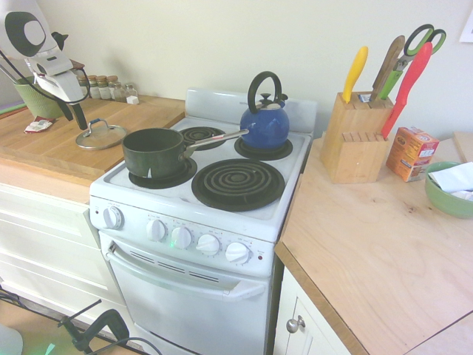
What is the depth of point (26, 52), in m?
0.622
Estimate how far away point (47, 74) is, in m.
0.691
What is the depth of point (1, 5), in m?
0.599
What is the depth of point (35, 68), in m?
0.710
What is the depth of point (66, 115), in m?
0.876
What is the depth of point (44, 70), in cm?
68.8
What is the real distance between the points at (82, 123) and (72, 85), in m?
0.133
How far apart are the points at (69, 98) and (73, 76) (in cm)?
5.6
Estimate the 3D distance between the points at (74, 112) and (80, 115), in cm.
2.1
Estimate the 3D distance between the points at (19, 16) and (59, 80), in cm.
14.7
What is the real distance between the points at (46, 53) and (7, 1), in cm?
12.1
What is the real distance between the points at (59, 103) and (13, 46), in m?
0.262
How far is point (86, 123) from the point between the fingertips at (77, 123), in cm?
5.1
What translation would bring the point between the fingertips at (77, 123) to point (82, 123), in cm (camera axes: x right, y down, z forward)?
3.4, 0.9, -3.9
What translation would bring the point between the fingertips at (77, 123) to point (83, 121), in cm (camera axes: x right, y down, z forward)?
3.8, 0.3, -3.9
